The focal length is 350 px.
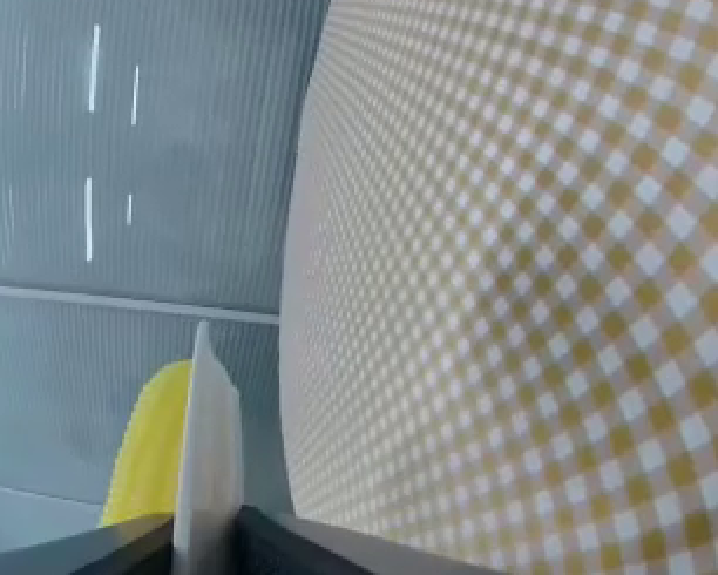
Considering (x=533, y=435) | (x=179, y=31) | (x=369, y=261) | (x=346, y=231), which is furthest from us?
(x=179, y=31)

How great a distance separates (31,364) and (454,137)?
4.332ft

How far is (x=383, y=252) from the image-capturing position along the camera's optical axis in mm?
375

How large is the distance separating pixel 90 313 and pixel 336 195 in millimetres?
851

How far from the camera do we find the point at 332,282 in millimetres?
503

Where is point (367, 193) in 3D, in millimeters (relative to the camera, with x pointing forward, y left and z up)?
(430, -12, 109)

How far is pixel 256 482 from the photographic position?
1.32 meters

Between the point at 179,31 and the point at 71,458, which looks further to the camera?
the point at 71,458

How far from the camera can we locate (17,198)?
2.205ft

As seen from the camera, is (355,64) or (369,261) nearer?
(369,261)

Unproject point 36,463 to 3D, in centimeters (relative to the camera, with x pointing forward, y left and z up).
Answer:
(94.7, 130.6, -74.1)

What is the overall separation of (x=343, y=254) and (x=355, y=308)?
90mm

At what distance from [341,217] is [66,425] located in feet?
4.21

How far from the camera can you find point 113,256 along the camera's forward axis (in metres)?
0.83

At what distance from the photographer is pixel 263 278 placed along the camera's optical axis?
3.313 ft

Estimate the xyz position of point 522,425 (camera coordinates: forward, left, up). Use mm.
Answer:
(187, -90, -69)

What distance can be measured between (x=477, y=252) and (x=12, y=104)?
1107mm

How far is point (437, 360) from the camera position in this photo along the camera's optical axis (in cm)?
26.7

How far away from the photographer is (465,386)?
234 mm

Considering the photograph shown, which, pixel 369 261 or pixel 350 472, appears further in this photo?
pixel 369 261

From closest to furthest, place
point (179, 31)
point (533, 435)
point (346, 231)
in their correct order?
1. point (533, 435)
2. point (346, 231)
3. point (179, 31)

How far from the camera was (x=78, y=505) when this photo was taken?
1.09m

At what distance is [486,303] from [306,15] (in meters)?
0.92
